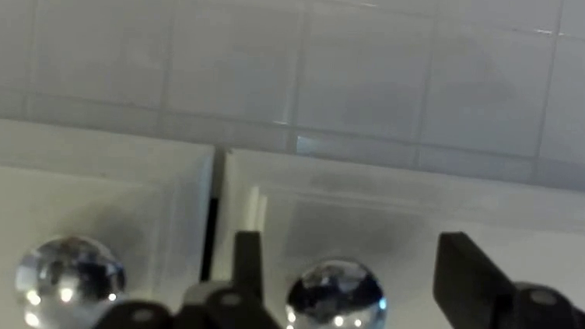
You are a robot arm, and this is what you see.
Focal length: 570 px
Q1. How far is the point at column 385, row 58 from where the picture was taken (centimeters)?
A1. Looks like 51.1 cm.

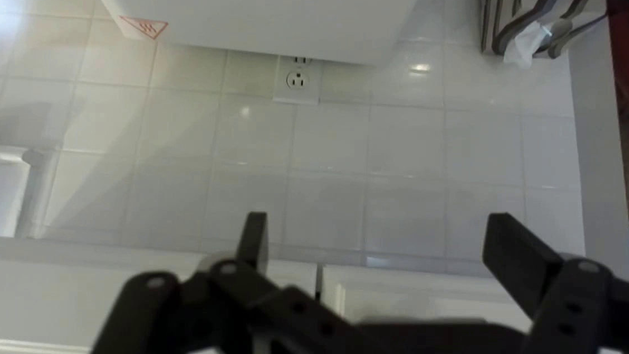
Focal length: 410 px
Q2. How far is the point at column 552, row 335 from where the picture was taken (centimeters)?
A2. Looks like 8.2 cm.

